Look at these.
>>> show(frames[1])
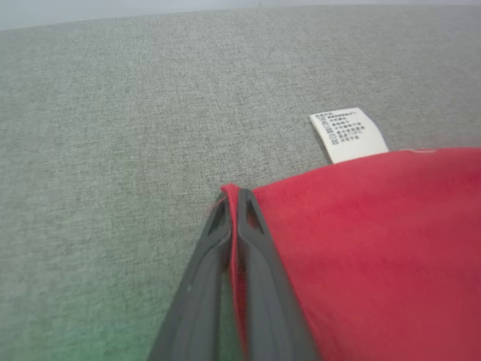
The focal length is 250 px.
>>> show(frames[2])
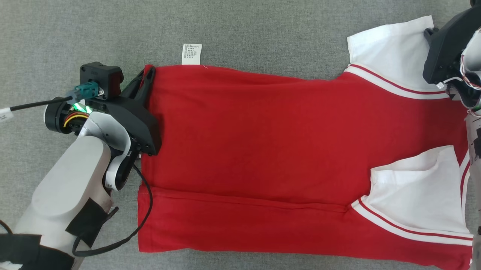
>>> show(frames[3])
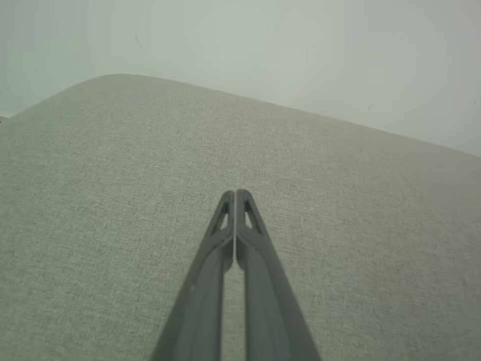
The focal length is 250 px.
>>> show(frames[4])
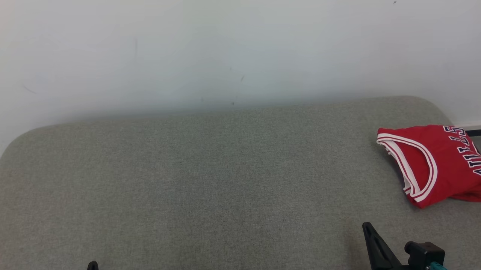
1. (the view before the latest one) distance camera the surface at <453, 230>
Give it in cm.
around 24.3 cm
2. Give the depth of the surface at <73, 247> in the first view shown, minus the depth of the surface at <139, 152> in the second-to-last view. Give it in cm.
-16.3 cm
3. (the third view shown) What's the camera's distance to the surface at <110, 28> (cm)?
around 56.1 cm
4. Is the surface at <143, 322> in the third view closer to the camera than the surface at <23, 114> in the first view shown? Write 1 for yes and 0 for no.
0
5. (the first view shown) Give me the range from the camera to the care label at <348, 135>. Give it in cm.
around 11.5 cm
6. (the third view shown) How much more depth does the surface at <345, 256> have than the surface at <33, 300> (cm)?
around 6.2 cm
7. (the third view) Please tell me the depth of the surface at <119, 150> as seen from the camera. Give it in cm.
around 24.8 cm
